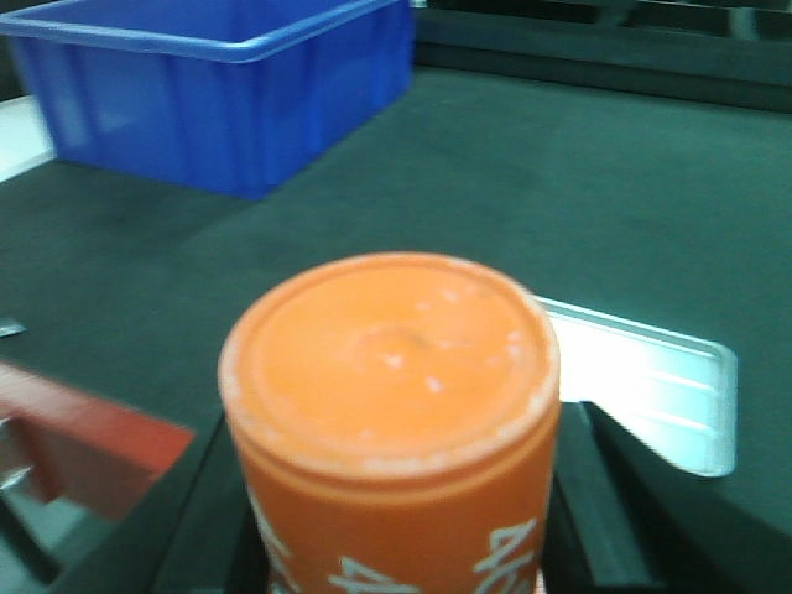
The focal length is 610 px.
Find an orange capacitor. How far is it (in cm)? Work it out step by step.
Pixel: (391, 408)
Opposite edges: (228, 423), (558, 423)
Span in the image = 558 - 228 = 330 px
Physical span ~ 4.0 cm
Depth = focal length * physical span / span in the image = 610 * 4.0 / 330 = 7.4 cm
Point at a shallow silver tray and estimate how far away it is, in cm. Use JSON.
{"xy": [642, 384], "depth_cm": 45.1}
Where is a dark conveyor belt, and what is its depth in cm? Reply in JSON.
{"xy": [520, 197], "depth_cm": 70.4}
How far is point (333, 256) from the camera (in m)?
0.56
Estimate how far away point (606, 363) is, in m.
0.47
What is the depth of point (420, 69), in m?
1.09
